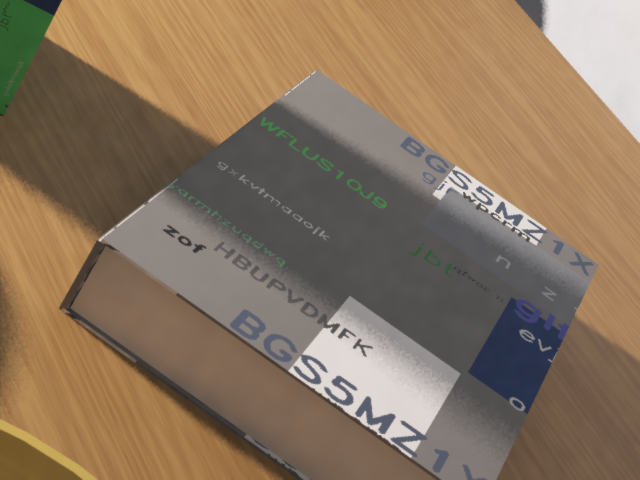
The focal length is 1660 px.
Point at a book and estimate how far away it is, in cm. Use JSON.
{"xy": [339, 296], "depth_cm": 50.0}
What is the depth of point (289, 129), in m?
0.572
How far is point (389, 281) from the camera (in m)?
0.523
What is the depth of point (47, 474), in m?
0.354
